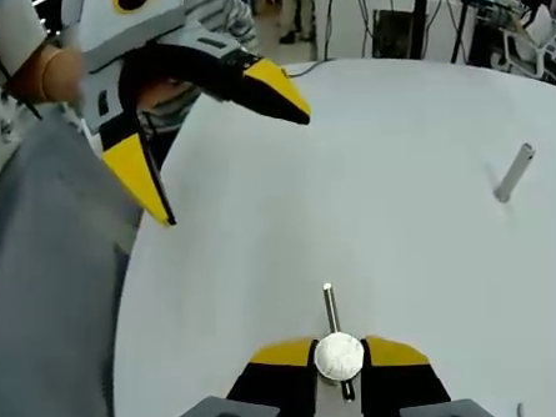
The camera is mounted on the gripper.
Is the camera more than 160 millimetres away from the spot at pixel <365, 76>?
Yes.

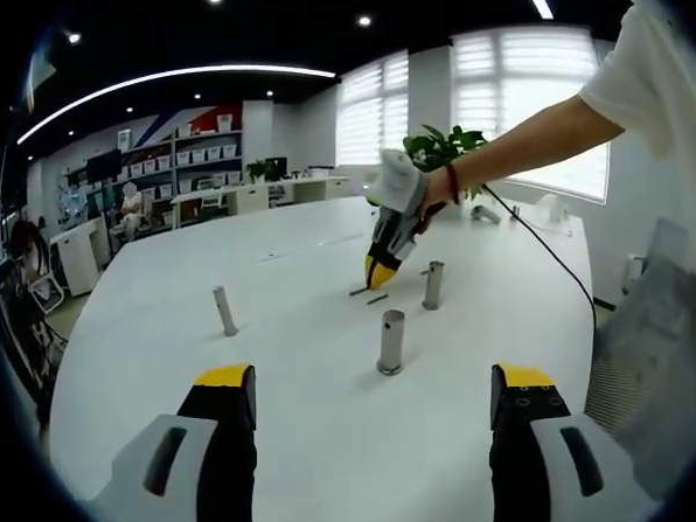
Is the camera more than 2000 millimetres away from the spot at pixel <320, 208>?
No.

